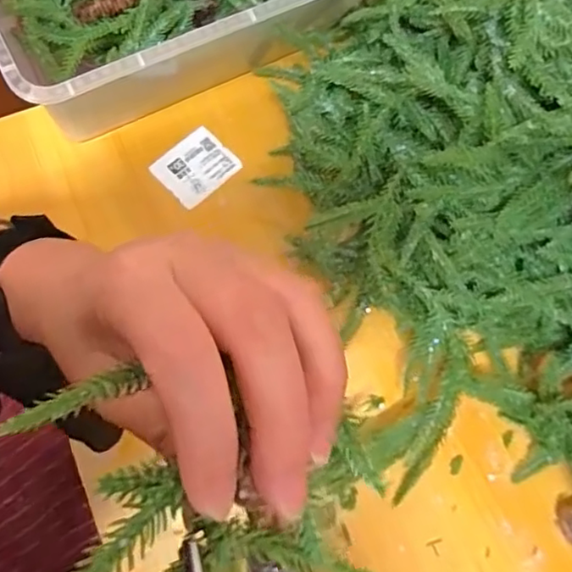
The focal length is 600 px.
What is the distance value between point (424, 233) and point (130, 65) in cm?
21.5

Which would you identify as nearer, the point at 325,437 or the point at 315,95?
the point at 325,437

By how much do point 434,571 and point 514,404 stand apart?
0.110m

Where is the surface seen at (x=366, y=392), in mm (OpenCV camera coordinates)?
(50, 65, 434)

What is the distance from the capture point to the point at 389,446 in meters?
0.416

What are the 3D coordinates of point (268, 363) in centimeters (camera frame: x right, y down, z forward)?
(-0.5, 1.8, 15.9)

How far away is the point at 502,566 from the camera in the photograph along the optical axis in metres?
0.418

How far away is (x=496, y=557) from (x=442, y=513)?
0.036 m

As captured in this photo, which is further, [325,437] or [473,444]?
[473,444]

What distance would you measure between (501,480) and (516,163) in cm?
20.0

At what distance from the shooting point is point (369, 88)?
16.33 inches

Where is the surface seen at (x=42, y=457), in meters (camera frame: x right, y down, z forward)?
(-0.172, 0.116, 0.435)

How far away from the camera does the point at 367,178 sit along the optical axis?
0.417m

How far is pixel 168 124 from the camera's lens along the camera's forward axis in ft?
1.541

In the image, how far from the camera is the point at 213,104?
476mm

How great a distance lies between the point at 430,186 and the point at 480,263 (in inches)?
2.28

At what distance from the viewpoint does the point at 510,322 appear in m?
0.413

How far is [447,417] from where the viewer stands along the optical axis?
42.0cm

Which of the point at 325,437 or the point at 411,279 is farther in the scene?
the point at 411,279

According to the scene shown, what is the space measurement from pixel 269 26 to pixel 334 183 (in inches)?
5.97

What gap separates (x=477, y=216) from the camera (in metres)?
0.400
